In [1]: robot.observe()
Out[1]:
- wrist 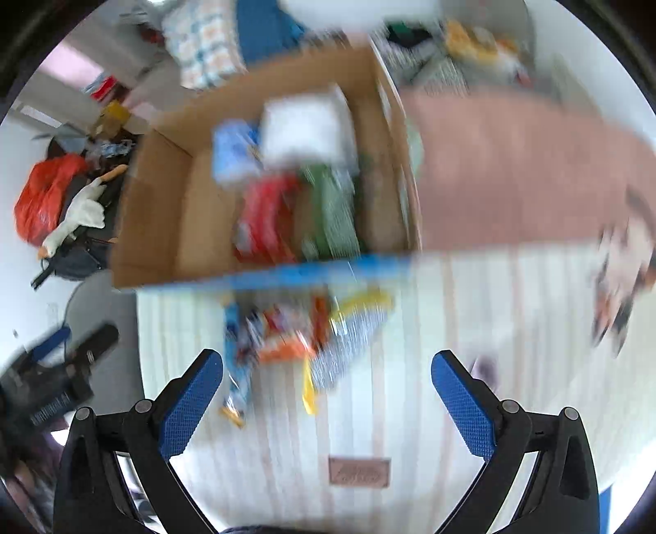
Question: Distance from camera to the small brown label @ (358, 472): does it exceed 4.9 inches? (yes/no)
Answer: yes

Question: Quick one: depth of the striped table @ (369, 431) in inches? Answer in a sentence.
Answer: From the viewpoint of this photo, the striped table @ (369, 431) is 9.2 inches away.

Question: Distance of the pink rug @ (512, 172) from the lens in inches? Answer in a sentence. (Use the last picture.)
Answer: The distance between the lens and the pink rug @ (512, 172) is 8.7 inches.

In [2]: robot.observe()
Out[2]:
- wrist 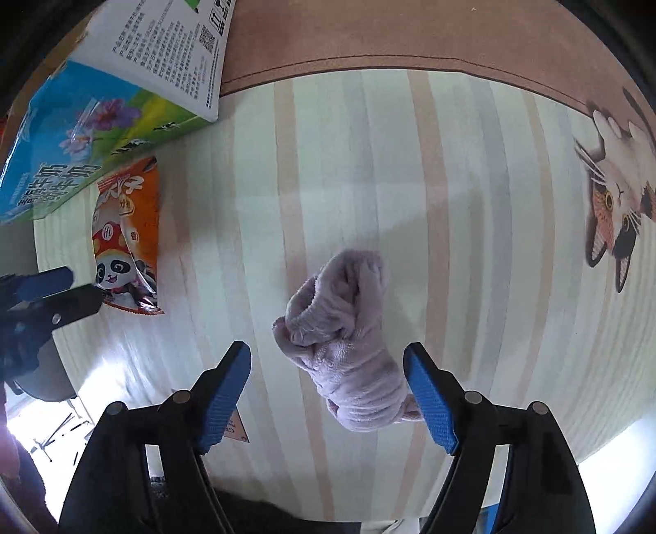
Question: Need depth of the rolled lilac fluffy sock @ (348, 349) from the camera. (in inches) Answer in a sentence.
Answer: The range from the camera to the rolled lilac fluffy sock @ (348, 349) is 5.2 inches.

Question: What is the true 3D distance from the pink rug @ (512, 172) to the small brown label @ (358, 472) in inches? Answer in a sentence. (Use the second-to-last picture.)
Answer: A straight line from the pink rug @ (512, 172) to the small brown label @ (358, 472) would be 15.5 inches long.

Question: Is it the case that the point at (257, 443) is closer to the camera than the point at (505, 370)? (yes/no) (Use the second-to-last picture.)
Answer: no

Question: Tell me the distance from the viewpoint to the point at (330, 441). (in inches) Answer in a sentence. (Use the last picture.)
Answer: The camera's distance to the point at (330, 441) comes out to 7.4 inches.

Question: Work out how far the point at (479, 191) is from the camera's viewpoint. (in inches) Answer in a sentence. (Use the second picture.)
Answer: The camera is separated from the point at (479, 191) by 5.1 inches.

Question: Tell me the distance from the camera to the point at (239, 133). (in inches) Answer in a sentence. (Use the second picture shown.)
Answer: The point at (239, 133) lies at roughly 5.7 inches from the camera.

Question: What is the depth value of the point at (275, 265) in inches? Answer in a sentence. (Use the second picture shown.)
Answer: The depth of the point at (275, 265) is 6.4 inches.

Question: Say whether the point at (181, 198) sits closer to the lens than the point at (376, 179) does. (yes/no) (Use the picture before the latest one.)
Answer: no

